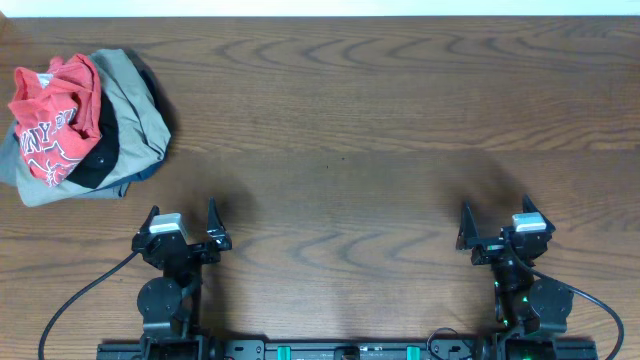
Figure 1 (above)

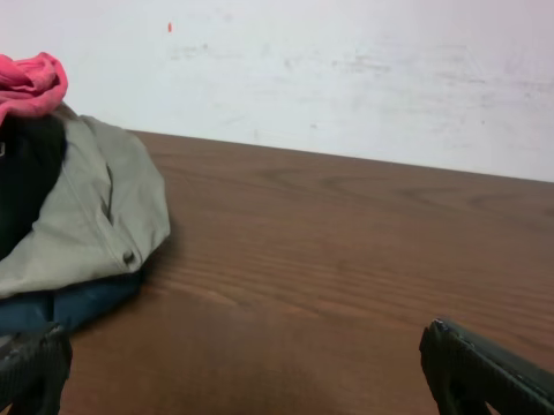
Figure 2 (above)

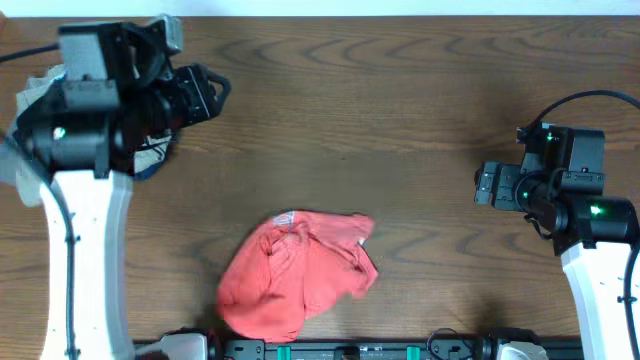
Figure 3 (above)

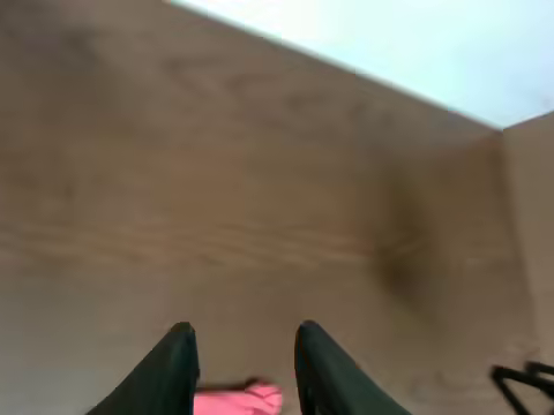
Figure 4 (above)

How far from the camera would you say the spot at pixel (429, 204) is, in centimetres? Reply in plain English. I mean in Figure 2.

Along the camera's viewing axis, the spot at pixel (429, 204) is 52.0 cm out.

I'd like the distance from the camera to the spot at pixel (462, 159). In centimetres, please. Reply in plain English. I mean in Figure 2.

From the lens, the spot at pixel (462, 159) is about 62.0 cm away.

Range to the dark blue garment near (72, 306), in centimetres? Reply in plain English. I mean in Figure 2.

From the lens, the dark blue garment near (72, 306) is about 24.4 cm away.

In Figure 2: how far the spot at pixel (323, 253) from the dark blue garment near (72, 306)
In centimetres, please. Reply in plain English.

The real-world distance between the spot at pixel (323, 253) and the dark blue garment near (72, 306) is approximately 24.6 cm.

